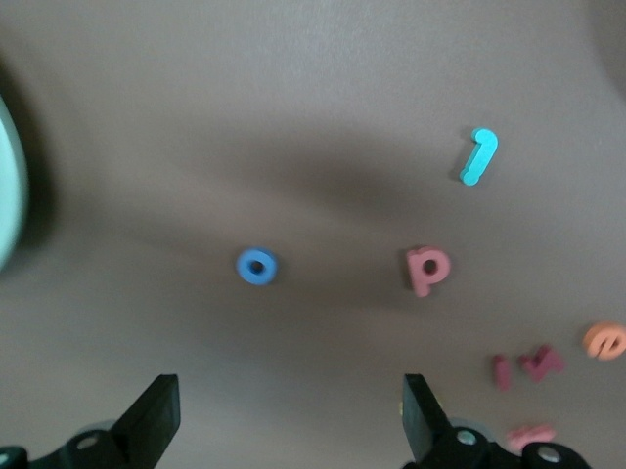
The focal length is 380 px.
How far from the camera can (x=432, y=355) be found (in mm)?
281

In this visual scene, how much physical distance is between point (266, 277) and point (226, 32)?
14.8 centimetres

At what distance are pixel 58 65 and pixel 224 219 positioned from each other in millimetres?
128

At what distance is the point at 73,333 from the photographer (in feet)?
0.94

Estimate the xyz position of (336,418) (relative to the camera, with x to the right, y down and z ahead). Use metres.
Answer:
(0.017, 0.147, 0.308)

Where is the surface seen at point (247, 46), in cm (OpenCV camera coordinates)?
(-3.8, -10.7, 20.9)

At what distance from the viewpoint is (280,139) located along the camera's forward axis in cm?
22.8

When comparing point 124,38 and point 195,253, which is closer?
point 124,38

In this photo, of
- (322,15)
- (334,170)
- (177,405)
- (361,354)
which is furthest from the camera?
(361,354)

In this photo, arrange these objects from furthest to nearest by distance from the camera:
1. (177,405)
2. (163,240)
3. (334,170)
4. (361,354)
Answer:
1. (361,354)
2. (163,240)
3. (334,170)
4. (177,405)

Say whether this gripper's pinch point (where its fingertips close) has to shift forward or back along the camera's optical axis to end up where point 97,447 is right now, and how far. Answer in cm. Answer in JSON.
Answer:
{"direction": "back", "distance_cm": 6.4}

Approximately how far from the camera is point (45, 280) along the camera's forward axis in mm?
269

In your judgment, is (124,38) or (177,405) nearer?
(177,405)

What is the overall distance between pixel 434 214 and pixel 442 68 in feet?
0.28

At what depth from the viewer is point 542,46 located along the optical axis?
8.04 inches

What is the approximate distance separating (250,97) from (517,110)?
0.507 ft

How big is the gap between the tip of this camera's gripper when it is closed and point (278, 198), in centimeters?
11.7

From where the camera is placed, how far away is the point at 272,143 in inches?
9.00

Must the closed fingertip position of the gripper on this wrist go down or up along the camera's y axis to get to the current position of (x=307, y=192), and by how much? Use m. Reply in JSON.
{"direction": "up", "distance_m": 0.091}

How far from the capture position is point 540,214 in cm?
23.9

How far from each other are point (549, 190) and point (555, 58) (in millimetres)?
75

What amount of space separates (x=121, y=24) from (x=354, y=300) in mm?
218

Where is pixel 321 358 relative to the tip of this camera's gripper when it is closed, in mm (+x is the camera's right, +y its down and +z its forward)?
(14, 28, 122)

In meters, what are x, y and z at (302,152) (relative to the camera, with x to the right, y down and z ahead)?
(-0.008, -0.052, 0.230)

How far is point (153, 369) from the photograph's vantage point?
0.30 m

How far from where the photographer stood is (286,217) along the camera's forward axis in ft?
0.81
